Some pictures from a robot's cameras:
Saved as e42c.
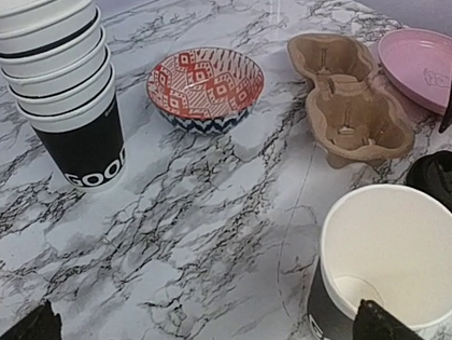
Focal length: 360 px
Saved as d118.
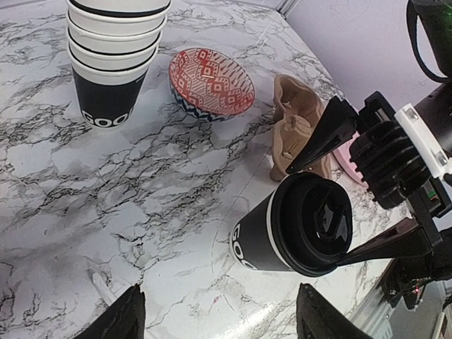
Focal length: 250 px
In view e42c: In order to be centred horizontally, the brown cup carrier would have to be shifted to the left.
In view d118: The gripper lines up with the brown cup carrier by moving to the right.
